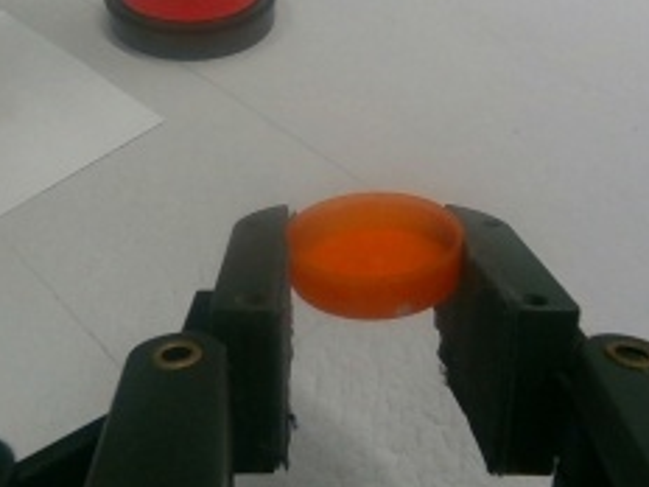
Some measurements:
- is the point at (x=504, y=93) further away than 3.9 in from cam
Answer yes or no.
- yes
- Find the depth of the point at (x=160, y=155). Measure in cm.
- 19.6 cm
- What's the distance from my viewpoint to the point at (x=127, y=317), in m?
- 0.156 m
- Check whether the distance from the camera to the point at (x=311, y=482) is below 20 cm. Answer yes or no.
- yes
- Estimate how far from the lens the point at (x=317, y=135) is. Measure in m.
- 0.207 m
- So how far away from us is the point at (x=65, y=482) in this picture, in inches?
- 2.5 in
